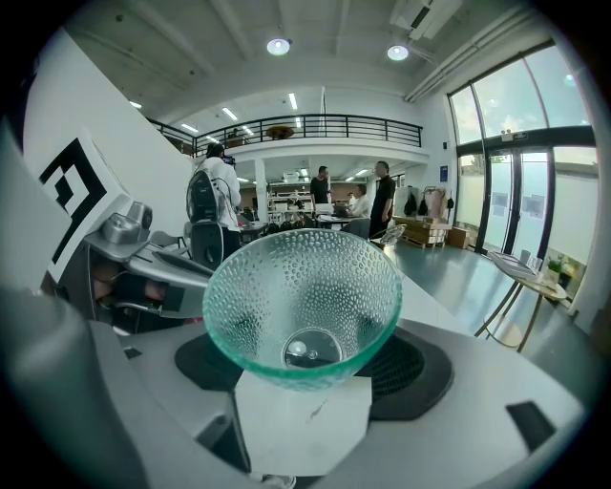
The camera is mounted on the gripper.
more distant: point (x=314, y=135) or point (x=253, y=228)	point (x=314, y=135)
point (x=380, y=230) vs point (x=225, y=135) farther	point (x=225, y=135)
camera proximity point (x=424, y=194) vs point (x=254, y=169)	point (x=424, y=194)
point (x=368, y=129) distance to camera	351 centimeters
